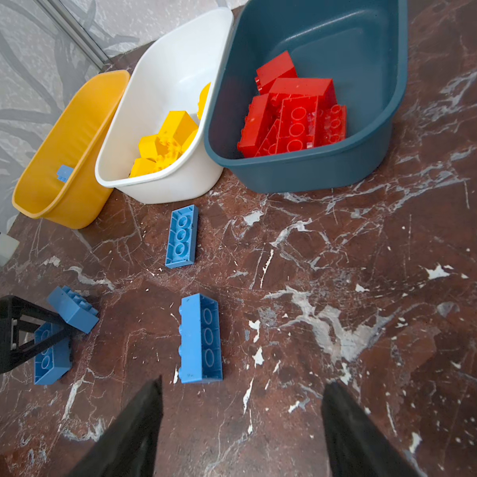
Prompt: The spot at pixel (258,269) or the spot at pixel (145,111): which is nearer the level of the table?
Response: the spot at pixel (258,269)

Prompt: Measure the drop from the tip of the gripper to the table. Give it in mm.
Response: 122 mm

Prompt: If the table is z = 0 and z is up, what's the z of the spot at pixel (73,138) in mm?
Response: 35 mm

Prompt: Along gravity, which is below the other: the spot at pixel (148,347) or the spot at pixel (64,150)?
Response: the spot at pixel (148,347)

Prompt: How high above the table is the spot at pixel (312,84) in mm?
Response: 35 mm

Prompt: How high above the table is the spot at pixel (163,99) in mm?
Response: 16 mm

